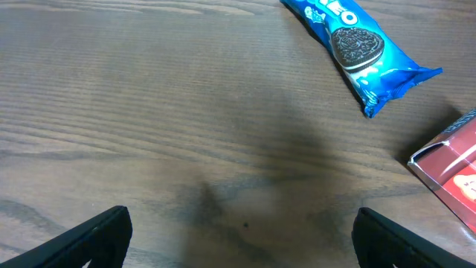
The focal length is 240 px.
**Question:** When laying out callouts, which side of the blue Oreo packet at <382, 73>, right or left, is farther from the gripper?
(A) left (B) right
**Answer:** (B) right

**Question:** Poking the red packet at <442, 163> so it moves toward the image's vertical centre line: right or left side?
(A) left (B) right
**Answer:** (B) right

